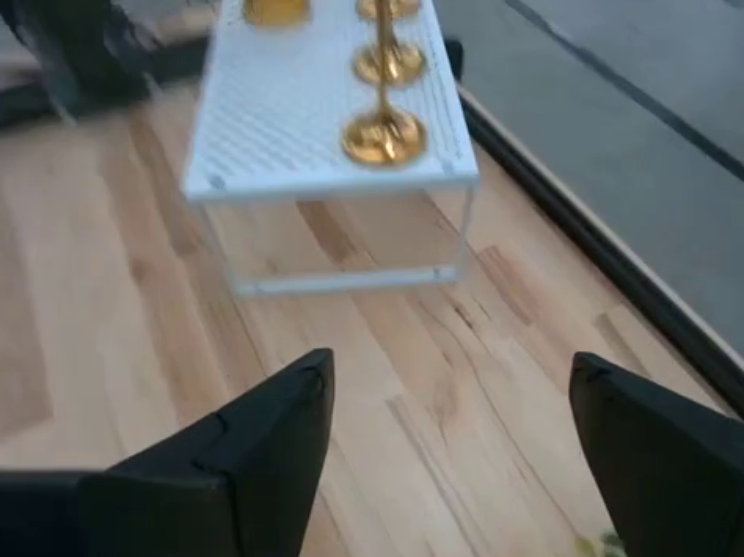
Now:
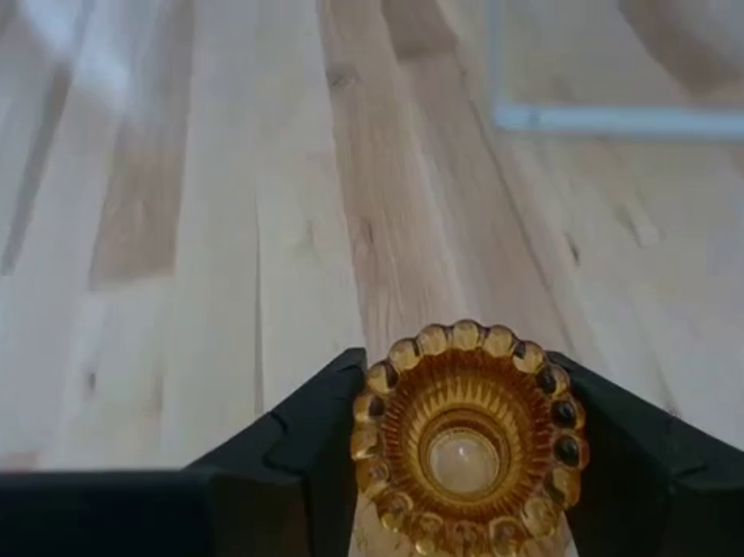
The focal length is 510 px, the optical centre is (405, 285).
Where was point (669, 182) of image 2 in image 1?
[325, 316]
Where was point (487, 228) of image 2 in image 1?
[238, 356]
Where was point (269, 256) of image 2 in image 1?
[114, 394]
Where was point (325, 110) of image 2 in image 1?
[133, 294]
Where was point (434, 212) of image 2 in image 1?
[208, 351]
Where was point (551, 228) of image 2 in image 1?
[270, 350]
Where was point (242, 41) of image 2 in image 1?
[62, 246]
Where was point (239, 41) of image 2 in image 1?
[59, 246]
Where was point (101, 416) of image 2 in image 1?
hidden
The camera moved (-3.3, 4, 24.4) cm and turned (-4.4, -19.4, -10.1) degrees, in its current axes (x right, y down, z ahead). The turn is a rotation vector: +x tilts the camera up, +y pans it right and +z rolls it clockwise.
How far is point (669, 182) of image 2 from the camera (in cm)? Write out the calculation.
Match in image 1: (325, 316)
Lens distortion: small
Corrected for the turn = (325, 316) rotated by (4.4, 19.4, 10.1) degrees = (498, 277)
Disparity in x = 498 − 669 = -171 px
Pixels from centre = 498 − 405 = 93 px
Depth = (focal length × move right − pixels from centre × move ahead) ÷ disparity = (510 × (-3.3) − 93 × 24.4) ÷ (-171) = (-1683 − 2269.2) ÷ (-171) = -3952.2 ÷ (-171) = 23.1 cm
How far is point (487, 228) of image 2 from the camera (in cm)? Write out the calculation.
Match in image 1: (238, 356)
Lens distortion: small
Corrected for the turn = (238, 356) rotated by (4.4, 19.4, 10.1) degrees = (410, 300)
Disparity in x = 410 − 487 = -77 px
Pixels from centre = 410 − 405 = 5 px
Depth = (focal length × move right − pixels from centre × move ahead) ÷ disparity = (510 × (-3.3) − 5 × 24.4) ÷ (-77) = (-1683 − 122) ÷ (-77) = -1805 ÷ (-77) = 23.4 cm
